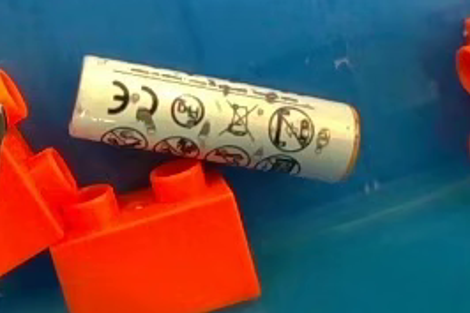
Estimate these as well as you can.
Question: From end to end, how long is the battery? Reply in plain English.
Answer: I make the battery about 2.2 inches.

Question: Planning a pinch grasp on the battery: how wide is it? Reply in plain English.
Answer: Somewhere near 0.6 inches.

